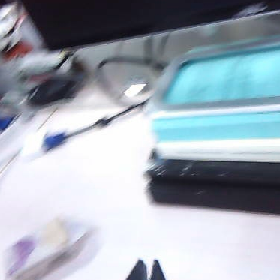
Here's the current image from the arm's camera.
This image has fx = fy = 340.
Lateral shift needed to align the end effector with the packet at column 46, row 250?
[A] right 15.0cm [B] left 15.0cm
[B]
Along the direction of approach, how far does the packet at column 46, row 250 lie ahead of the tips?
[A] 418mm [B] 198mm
[B]
